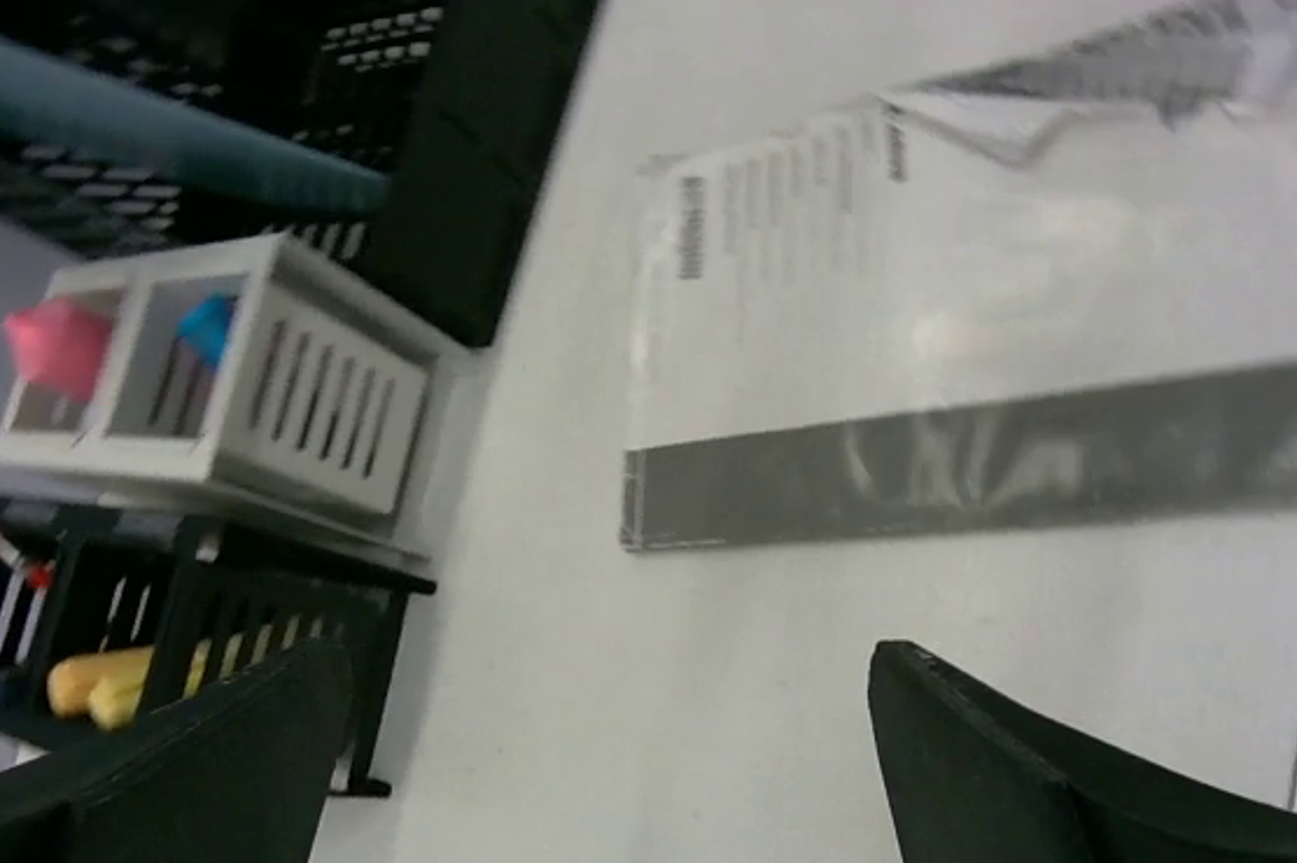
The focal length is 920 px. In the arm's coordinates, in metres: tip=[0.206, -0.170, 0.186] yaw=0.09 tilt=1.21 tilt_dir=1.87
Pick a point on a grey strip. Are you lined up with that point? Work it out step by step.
Grey strip: at (1258, 434)
Where the gripper would land, going straight down: (911, 740)
Error right in the picture ≈ 0.116 m
Error up in the picture ≈ 0.088 m
Picture right, in the arm's axes = (cos(yaw), sin(yaw)) = (cos(0.09), sin(0.09)) = (0.996, 0.090)
Picture up, in the arm's axes = (-sin(yaw), cos(yaw)) = (-0.090, 0.996)
Move = error right * picture right + error up * picture up = 0.116 * (0.996, 0.090) + 0.088 * (-0.090, 0.996) = (0.108, 0.098) m
New position = tip + move = (0.206, -0.170) + (0.108, 0.098) = (0.314, -0.072) m
Length of the move = sqrt(0.108^2 + 0.098^2) = 0.146 m
Lined up (within 0.02 m)? 0.146 >= 0.02, so no
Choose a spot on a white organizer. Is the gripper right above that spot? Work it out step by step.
White organizer: at (304, 432)
Where the gripper would land, going straight down: (911, 740)
Error right in the picture ≈ -0.228 m
Error up in the picture ≈ 0.135 m
Picture right, in the arm's axes = (cos(yaw), sin(yaw)) = (cos(0.09), sin(0.09)) = (0.996, 0.090)
Picture up, in the arm's axes = (-sin(yaw), cos(yaw)) = (-0.090, 0.996)
Move = error right * picture right + error up * picture up = -0.228 * (0.996, 0.090) + 0.135 * (-0.090, 0.996) = (-0.239, 0.114) m
New position = tip + move = (0.206, -0.170) + (-0.239, 0.114) = (-0.033, -0.056) m
Length of the move = sqrt((-0.239)^2 + 0.114^2) = 0.265 m
Lined up (within 0.02 m)? 0.265 >= 0.02, so no
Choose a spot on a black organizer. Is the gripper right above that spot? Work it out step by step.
Black organizer: at (180, 563)
Where the gripper would land, going straight down: (911, 740)
Error right in the picture ≈ -0.235 m
Error up in the picture ≈ 0.067 m
Picture right, in the arm's axes = (cos(yaw), sin(yaw)) = (cos(0.09), sin(0.09)) = (0.996, 0.090)
Picture up, in the arm's axes = (-sin(yaw), cos(yaw)) = (-0.090, 0.996)
Move = error right * picture right + error up * picture up = -0.235 * (0.996, 0.090) + 0.067 * (-0.090, 0.996) = (-0.240, 0.046) m
New position = tip + move = (0.206, -0.170) + (-0.240, 0.046) = (-0.034, -0.124) m
Length of the move = sqrt((-0.240)^2 + 0.046^2) = 0.244 m
Lined up (within 0.02 m)? 0.244 >= 0.02, so no
